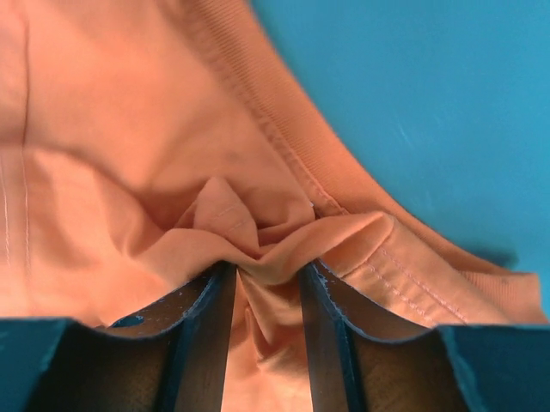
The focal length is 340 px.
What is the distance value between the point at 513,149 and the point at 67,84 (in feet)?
0.549

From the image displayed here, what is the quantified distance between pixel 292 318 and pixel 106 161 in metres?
0.100

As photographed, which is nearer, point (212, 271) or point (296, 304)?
point (212, 271)

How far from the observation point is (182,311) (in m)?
0.080

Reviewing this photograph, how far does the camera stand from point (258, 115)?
123 mm

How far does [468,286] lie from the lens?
0.136 meters

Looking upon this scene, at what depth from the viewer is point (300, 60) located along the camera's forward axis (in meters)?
0.114

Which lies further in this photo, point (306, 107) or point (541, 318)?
point (541, 318)

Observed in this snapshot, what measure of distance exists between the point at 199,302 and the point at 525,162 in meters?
0.126

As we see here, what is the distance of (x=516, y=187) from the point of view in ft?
0.425

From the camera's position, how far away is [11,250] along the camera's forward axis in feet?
0.485

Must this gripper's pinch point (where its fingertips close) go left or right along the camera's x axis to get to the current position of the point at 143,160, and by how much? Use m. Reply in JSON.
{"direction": "left", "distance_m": 0.048}

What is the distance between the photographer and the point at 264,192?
0.131 meters

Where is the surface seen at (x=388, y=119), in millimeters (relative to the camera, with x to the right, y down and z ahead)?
(41, -32, 120)

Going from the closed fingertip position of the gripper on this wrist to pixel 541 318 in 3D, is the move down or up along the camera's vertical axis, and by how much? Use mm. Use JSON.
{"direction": "down", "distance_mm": 26}

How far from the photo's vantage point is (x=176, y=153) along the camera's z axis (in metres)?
0.130

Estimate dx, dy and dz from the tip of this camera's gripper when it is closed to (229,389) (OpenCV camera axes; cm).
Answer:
(-1.8, 6.6, 1.1)

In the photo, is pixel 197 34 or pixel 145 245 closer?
pixel 197 34

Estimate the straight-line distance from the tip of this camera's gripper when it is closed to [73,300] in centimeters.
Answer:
9.5

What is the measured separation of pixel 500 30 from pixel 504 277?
95 millimetres

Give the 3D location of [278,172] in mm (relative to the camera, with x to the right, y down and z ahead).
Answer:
(1, -14, 128)

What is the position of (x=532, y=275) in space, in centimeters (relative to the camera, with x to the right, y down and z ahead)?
(10.9, 2.8, 14.1)

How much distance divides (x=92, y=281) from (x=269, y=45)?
127 millimetres

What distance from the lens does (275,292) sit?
137 millimetres
